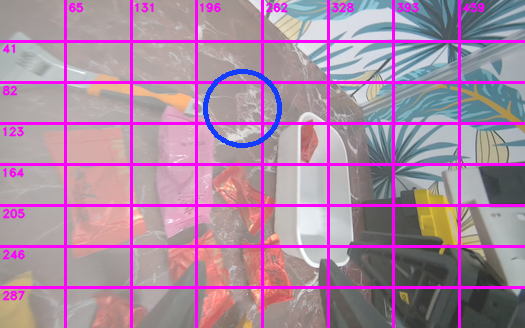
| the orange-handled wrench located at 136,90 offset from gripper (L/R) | left: 142mm |
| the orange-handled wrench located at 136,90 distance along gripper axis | 158mm |
